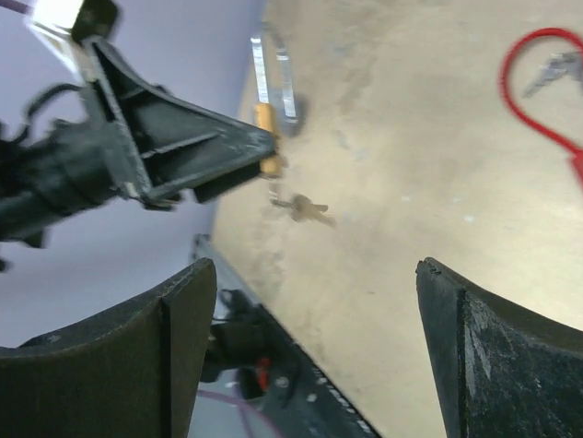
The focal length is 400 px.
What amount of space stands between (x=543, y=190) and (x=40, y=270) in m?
0.727

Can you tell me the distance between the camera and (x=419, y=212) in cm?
36.7

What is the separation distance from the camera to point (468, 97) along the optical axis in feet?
1.090

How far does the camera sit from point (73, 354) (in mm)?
66

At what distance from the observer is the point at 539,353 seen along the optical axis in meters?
0.064

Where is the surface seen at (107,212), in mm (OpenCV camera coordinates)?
(-311, -11, 701)

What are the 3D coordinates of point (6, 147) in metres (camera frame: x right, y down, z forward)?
(-0.179, -0.045, 0.264)

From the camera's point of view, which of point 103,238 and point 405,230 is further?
point 103,238

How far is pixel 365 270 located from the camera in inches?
16.57

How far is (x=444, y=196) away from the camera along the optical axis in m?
0.345

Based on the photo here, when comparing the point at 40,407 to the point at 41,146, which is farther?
the point at 41,146

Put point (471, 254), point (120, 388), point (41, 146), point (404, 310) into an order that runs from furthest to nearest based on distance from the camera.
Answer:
1. point (404, 310)
2. point (471, 254)
3. point (41, 146)
4. point (120, 388)

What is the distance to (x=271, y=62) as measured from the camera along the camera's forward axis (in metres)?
0.621

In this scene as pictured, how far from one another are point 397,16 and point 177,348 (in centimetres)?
41.2

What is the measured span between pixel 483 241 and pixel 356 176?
0.546 feet

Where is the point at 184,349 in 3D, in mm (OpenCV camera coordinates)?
(-30, 37, 114)

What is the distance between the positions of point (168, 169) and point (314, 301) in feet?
0.954

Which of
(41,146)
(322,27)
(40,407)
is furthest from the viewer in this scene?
(322,27)

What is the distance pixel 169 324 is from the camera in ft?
0.340

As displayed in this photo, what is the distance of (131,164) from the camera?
240 millimetres

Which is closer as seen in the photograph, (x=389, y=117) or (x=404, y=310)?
(x=404, y=310)

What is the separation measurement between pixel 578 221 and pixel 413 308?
0.520 feet

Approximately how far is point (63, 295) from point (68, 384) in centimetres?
75.0
